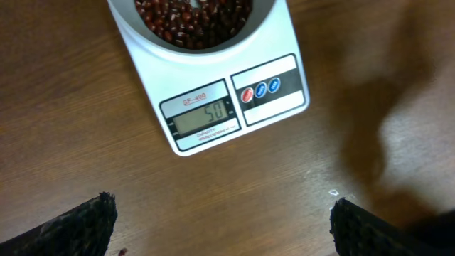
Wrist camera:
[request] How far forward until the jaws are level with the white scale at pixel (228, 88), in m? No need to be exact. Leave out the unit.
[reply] 0.15
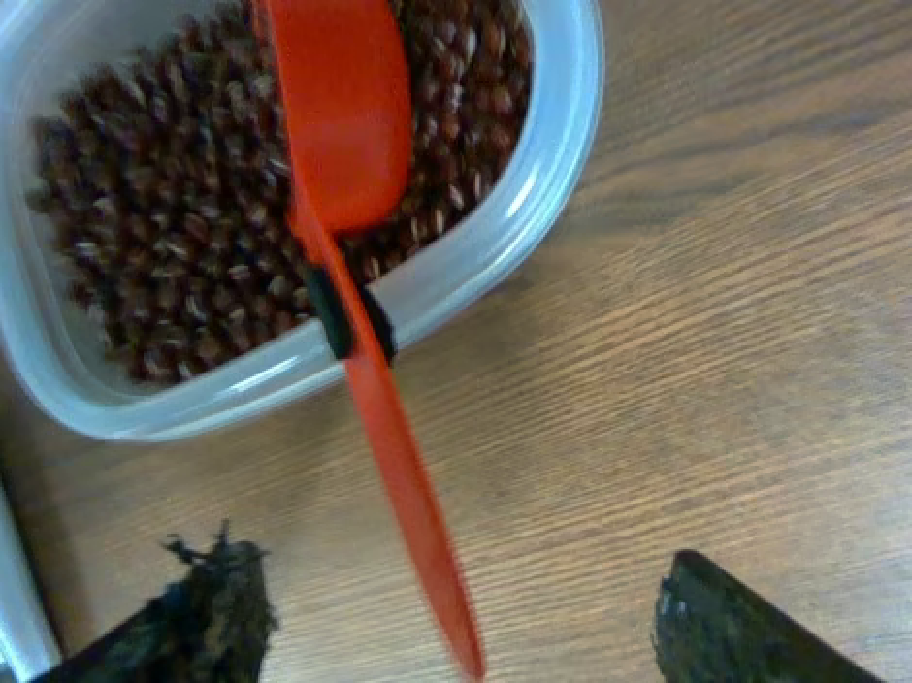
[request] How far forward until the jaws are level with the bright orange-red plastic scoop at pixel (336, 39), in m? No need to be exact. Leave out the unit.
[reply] 0.07
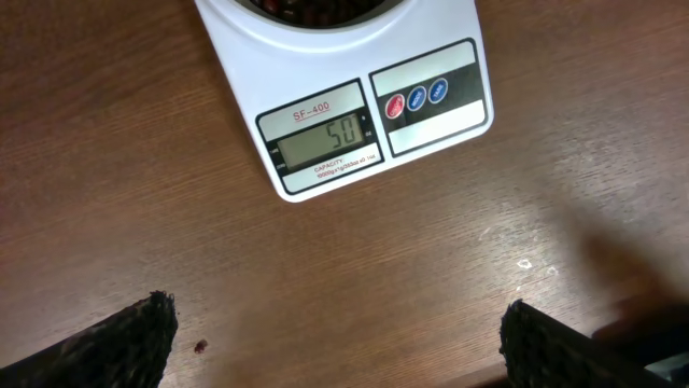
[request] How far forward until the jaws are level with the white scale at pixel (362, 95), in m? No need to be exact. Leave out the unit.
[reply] 0.15
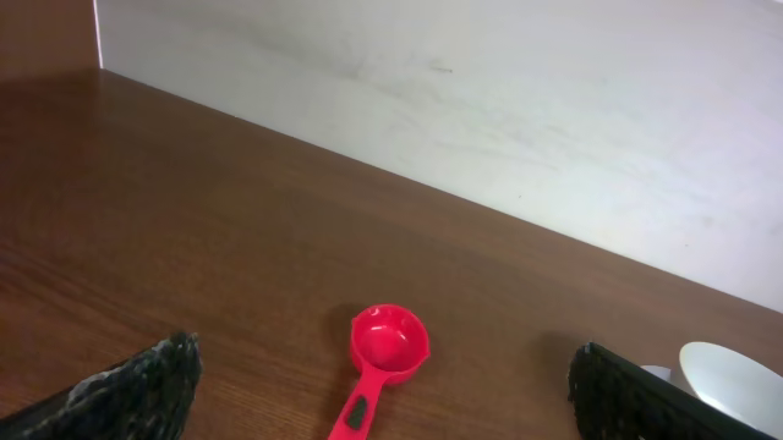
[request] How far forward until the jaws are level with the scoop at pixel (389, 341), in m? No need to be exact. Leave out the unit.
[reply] 0.17
